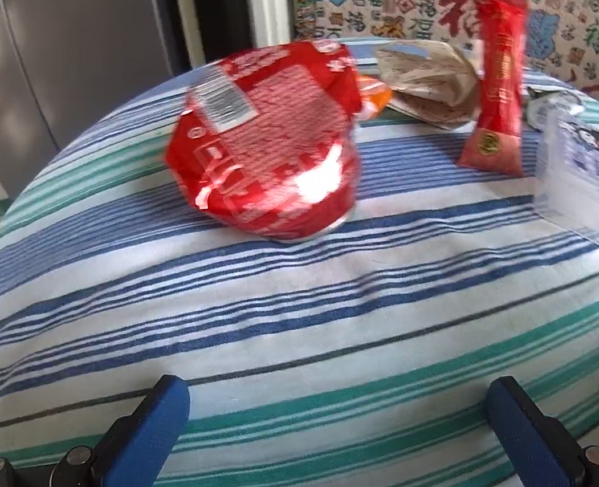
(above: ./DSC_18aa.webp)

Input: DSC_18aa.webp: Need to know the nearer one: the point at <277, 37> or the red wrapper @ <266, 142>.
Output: The red wrapper @ <266, 142>.
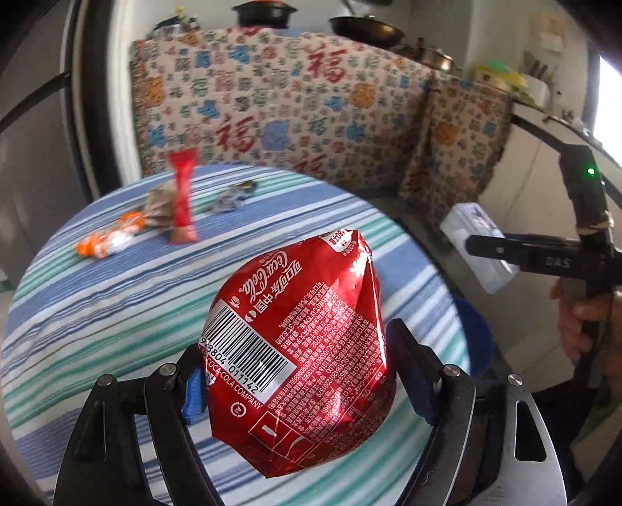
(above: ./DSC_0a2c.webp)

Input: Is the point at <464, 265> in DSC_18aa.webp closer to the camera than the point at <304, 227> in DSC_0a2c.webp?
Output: Yes.
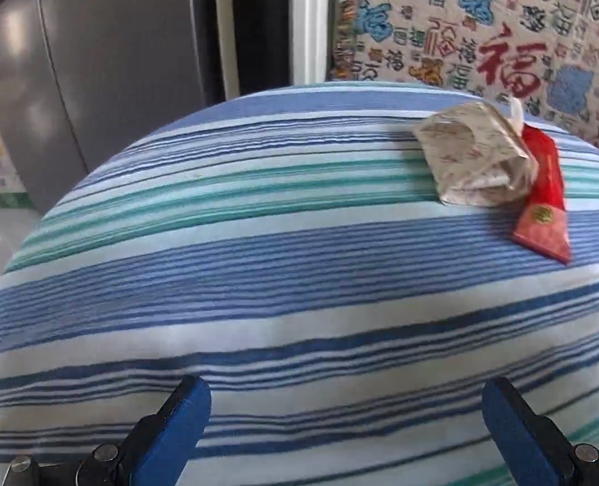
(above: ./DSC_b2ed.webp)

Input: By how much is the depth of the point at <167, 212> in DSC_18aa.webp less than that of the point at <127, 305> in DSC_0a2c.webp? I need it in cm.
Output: 2.7 centimetres.
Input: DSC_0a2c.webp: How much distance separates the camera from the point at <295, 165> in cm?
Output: Approx. 73.3 centimetres.
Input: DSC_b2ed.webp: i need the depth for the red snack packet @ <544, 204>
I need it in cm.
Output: Approx. 16.7 centimetres.
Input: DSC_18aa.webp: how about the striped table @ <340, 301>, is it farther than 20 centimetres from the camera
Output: No.
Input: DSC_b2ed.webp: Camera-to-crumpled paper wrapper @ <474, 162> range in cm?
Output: Approx. 18.5 centimetres.
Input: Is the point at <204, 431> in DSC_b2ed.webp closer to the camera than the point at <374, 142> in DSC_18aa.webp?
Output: Yes.
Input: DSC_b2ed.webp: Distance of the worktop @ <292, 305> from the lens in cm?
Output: Approx. 15.0 centimetres.
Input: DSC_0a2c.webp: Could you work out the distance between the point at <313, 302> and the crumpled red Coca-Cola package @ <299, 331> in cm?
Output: Approx. 1.2 centimetres.
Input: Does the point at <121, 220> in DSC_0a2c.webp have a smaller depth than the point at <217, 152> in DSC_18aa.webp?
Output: No.
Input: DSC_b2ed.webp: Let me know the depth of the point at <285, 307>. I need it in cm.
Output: Approx. 15.0 centimetres.
